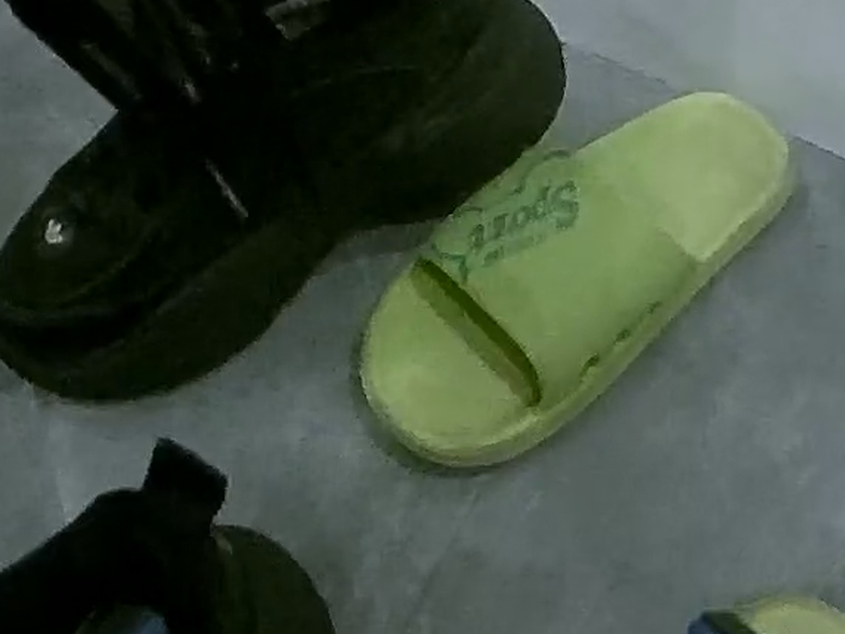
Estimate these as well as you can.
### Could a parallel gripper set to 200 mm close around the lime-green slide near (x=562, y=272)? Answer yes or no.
yes

